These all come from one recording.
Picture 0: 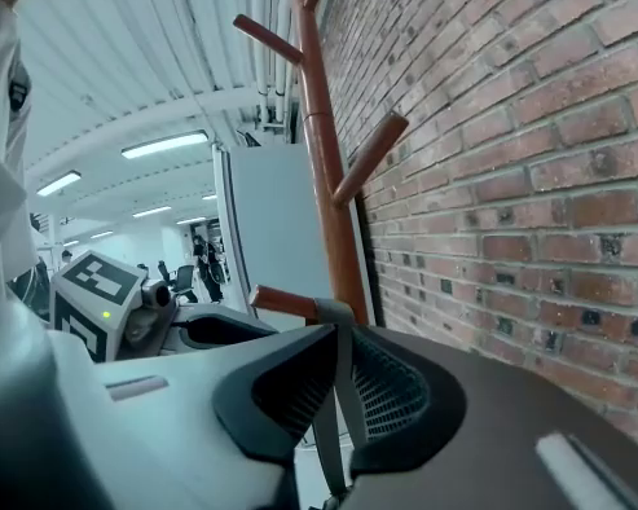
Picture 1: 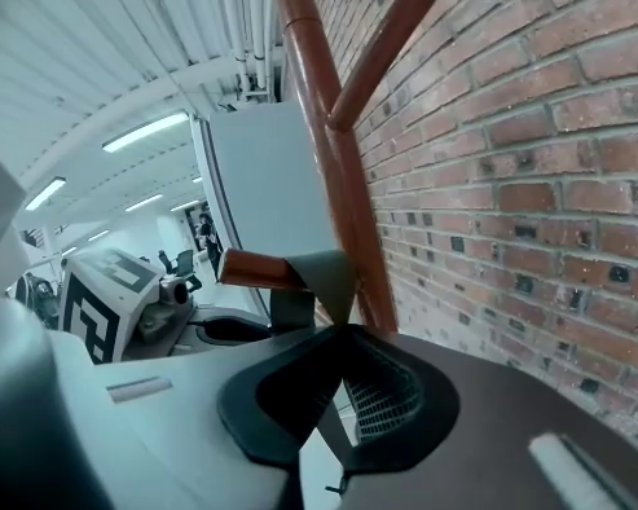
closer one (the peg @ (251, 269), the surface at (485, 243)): the peg @ (251, 269)
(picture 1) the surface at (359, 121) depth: 635 millimeters
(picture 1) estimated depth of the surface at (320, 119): 115 millimeters
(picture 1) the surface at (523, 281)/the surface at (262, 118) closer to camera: the surface at (523, 281)
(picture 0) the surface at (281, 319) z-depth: 770 millimeters
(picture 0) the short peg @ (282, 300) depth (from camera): 148 millimeters
